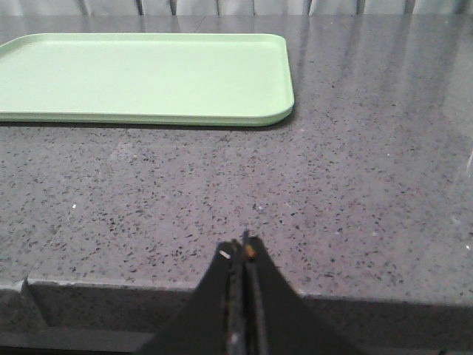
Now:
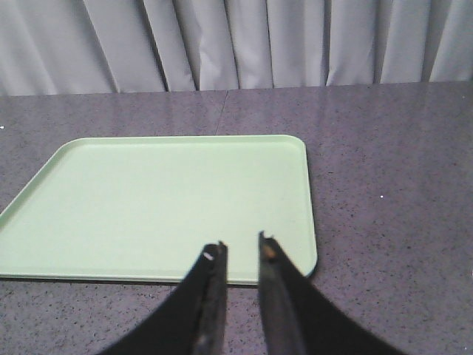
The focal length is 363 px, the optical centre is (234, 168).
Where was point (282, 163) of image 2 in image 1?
[260, 55]
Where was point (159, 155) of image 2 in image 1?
[126, 47]
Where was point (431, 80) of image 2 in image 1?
[414, 13]
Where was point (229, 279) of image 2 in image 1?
[195, 119]
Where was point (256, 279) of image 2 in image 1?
[225, 119]
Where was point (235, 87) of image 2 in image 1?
[214, 13]
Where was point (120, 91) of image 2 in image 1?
[91, 13]
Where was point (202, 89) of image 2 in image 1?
[178, 13]
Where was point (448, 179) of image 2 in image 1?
[434, 66]
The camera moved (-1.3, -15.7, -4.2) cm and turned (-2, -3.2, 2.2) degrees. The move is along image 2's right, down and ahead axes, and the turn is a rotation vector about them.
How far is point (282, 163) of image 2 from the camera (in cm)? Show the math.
Same point in image 1: (260, 55)
Lens distortion: small
Without the rotation = (260, 55) rotated by (2, 3.2, -2.2) degrees = (276, 39)
Parallax in y = 39 − 163 = -124 px
Pixels from centre = 39 − 168 = -129 px
Depth = (focal length × move down − pixels from centre × move ahead) ÷ parallax = (363 × (-15.7) − (-129) × (-4.2)) ÷ (-124) = (-5699.1 − 541.8) ÷ (-124) = -6240.9 ÷ (-124) = 50.3 cm
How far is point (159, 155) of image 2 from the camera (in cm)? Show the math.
Same point in image 1: (126, 47)
Lens distortion: small
Without the rotation = (126, 47) rotated by (2, 3.2, -2.2) degrees = (142, 39)
Parallax in y = 39 − 155 = -116 px
Pixels from centre = 39 − 168 = -129 px
Depth = (focal length × move down − pixels from centre × move ahead) ÷ parallax = (363 × (-15.7) − (-129) × (-4.2)) ÷ (-116) = (-5699.1 − 541.8) ÷ (-116) = -6240.9 ÷ (-116) = 53.8 cm
